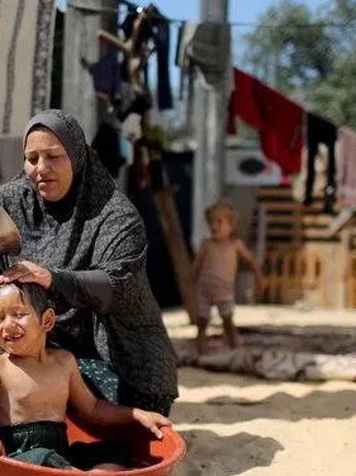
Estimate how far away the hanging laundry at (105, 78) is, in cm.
648.0
